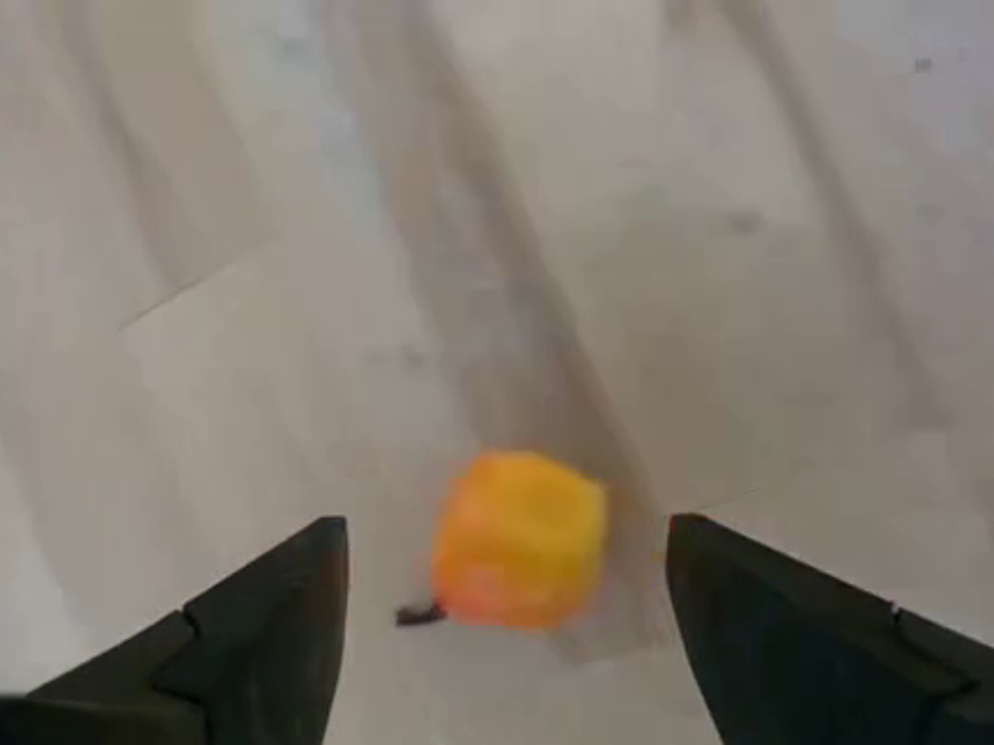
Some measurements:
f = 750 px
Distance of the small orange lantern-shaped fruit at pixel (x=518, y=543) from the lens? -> Around 11.1 cm
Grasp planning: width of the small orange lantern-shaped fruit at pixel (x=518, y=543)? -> Around 2.5 cm
